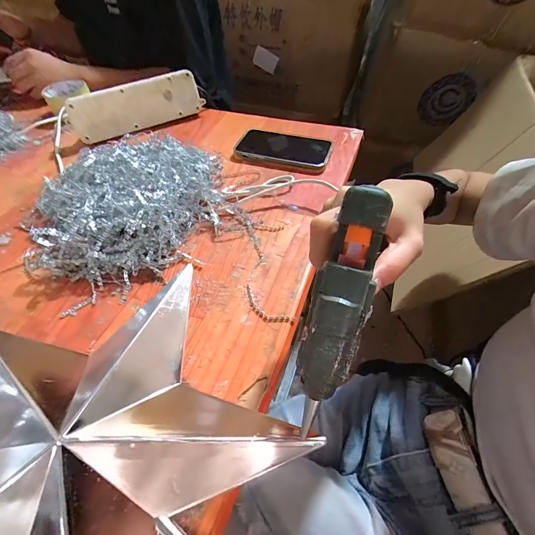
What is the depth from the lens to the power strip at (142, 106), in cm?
54.9
